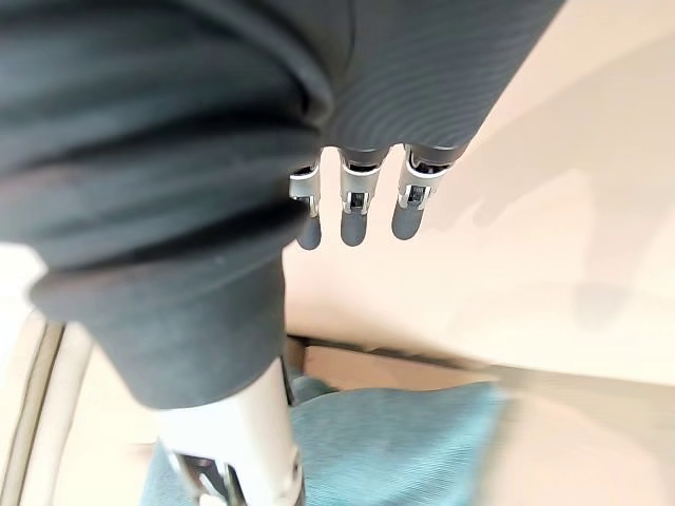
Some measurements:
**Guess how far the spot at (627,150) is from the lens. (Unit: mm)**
122 millimetres

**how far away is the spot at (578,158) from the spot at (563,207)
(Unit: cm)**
2.4 centimetres

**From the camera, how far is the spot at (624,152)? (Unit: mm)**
122 millimetres

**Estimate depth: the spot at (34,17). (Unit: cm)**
3.5 centimetres

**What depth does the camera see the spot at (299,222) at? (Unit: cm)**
6.8 centimetres

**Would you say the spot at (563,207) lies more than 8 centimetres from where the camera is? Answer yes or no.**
yes

